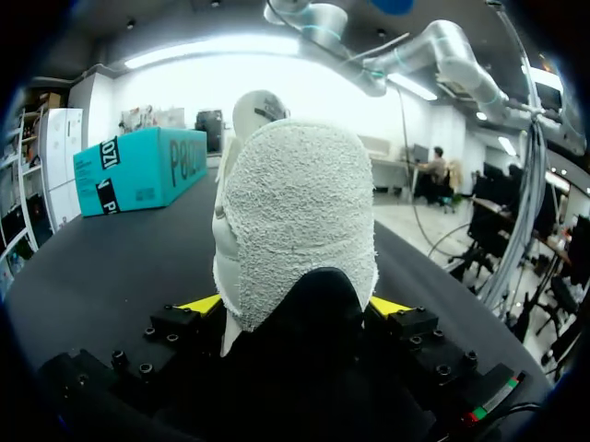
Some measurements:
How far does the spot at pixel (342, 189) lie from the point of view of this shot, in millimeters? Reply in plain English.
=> Roughly 64 millimeters.
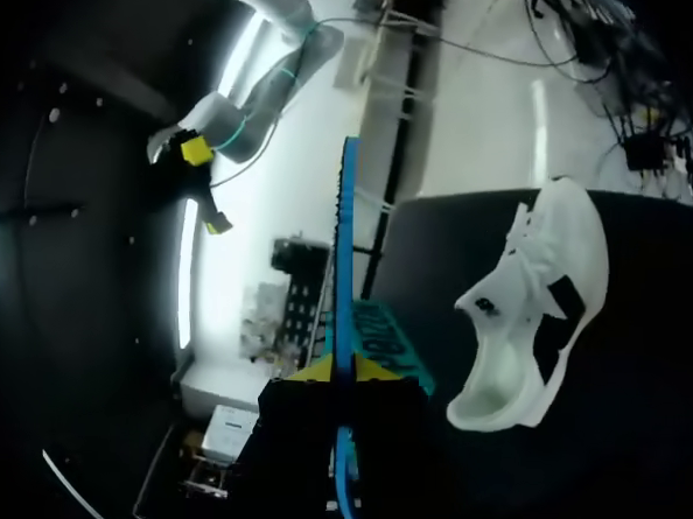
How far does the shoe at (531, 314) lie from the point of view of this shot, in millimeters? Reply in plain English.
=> Roughly 168 millimeters.
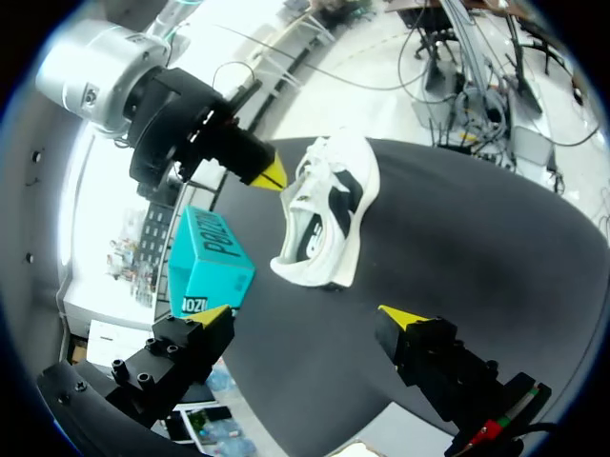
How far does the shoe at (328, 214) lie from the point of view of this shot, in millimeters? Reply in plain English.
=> Roughly 263 millimeters.
